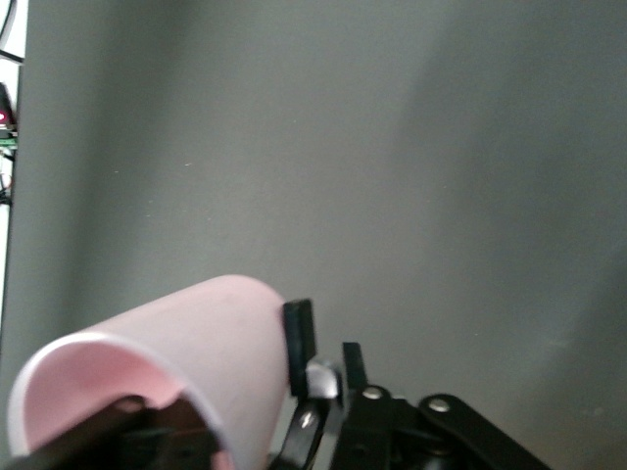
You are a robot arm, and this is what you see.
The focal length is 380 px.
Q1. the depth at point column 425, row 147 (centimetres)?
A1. I'd say 48.9 cm.

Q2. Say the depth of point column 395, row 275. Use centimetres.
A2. Maybe 54.6 cm.

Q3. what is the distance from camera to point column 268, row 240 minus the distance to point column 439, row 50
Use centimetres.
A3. Point column 268, row 240 sits 9.3 cm further back.

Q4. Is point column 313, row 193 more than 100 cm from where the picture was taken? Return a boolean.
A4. False

